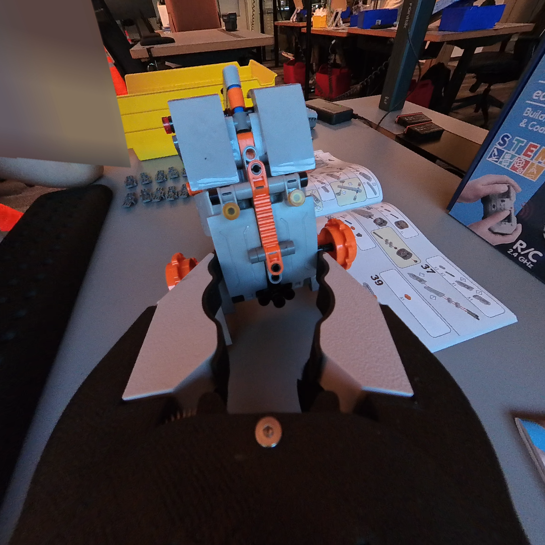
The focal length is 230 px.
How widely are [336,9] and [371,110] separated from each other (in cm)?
318.0

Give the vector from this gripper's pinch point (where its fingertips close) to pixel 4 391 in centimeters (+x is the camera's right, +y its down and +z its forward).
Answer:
(-17.8, 9.3, 0.0)

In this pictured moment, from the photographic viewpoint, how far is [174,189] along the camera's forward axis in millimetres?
343

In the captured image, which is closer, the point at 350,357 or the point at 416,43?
the point at 350,357

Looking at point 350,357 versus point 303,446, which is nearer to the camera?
point 303,446

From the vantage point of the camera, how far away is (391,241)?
24.5 centimetres

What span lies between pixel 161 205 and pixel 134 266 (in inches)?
4.76

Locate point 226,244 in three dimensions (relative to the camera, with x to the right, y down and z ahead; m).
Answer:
(-0.024, -0.015, 0.121)

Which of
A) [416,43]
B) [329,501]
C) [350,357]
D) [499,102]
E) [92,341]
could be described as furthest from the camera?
[499,102]

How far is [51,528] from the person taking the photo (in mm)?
41

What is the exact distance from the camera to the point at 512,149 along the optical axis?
0.201 m

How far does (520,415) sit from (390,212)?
0.677 ft

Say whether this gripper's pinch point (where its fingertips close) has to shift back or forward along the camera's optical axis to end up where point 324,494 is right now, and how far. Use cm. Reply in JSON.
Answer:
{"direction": "back", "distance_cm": 11.1}

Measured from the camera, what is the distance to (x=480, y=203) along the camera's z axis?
23.8cm

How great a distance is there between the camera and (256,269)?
0.130m

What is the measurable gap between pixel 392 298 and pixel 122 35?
2031 millimetres

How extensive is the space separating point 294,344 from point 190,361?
124 mm

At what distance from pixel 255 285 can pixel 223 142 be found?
76 mm

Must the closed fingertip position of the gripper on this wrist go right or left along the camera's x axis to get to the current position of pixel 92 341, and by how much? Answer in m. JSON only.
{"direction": "left", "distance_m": 0.151}

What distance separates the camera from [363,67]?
2561 mm

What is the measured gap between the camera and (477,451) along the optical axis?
0.050 meters

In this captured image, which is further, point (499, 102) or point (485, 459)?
point (499, 102)

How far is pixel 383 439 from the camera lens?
0.160 ft

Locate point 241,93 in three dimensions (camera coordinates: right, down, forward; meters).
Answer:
(-0.015, -0.086, 0.110)

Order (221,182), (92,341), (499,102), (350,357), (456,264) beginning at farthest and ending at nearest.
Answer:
1. (499,102)
2. (456,264)
3. (92,341)
4. (221,182)
5. (350,357)

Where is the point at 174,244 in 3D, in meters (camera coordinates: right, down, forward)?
(-0.116, -0.033, 0.270)

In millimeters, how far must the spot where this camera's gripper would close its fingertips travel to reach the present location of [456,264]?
196
